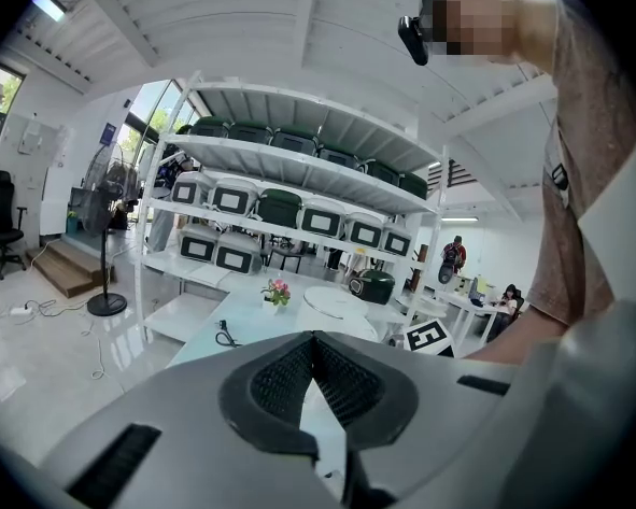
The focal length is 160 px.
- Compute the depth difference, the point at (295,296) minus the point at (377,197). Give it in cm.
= -20.8
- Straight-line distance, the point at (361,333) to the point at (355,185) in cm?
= 103.2
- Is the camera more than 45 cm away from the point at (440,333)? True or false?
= False
